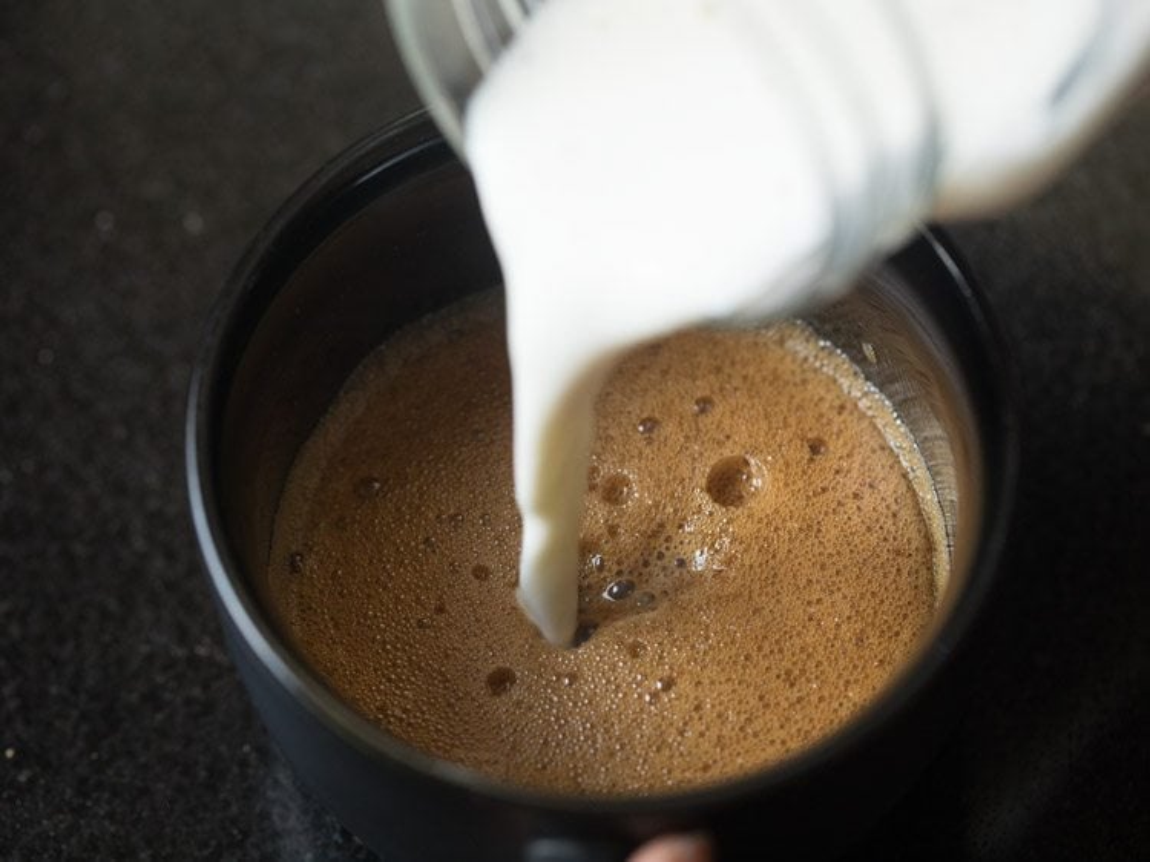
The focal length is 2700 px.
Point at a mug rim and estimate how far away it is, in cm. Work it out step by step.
Location: (362, 730)
Edge pixels: (190, 381), (951, 651)
Apparent span = √((951 - 190)² + (651 - 381)²) = 807 px
Actual span ≈ 8.8 cm
Distance = focal length · actual span / apparent span = 2700 · 8.8 / 807 = 29.4 cm
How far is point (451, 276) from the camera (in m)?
0.35
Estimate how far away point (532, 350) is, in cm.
29.8
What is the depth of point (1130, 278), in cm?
37.3
